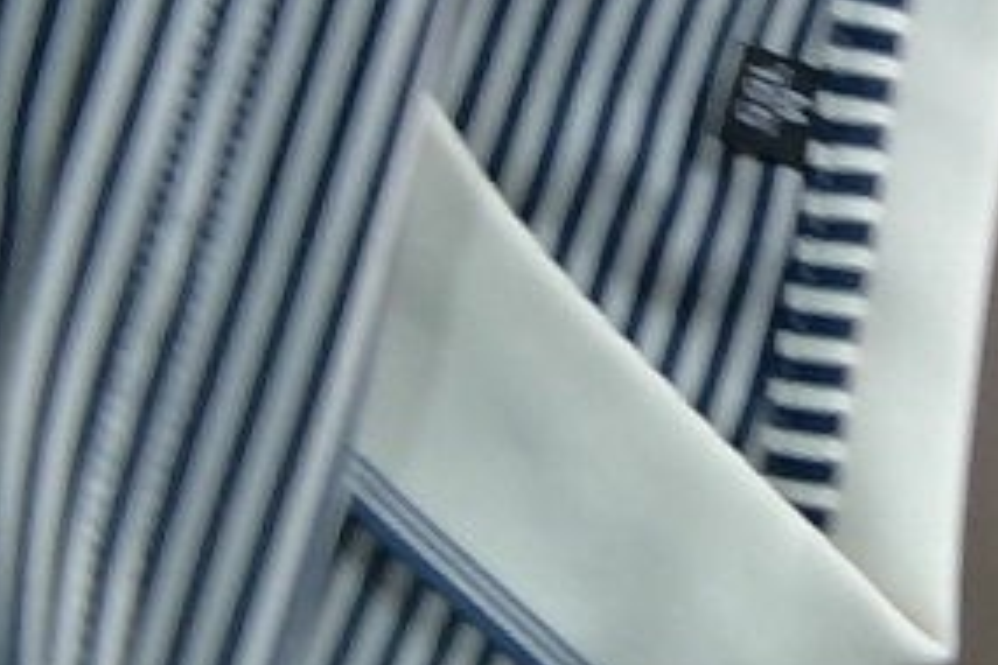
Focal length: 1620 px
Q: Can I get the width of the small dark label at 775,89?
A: 12 mm
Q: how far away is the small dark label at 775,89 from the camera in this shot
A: 227 mm
